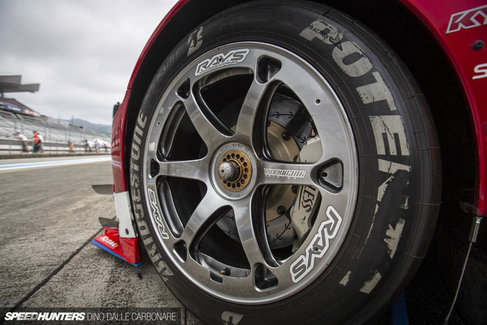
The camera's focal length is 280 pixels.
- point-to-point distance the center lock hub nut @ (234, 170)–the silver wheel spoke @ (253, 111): 4 inches
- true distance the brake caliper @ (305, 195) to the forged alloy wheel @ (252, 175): 4 inches
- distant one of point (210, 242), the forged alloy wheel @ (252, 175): Point (210, 242)
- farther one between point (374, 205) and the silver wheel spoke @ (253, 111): The silver wheel spoke @ (253, 111)
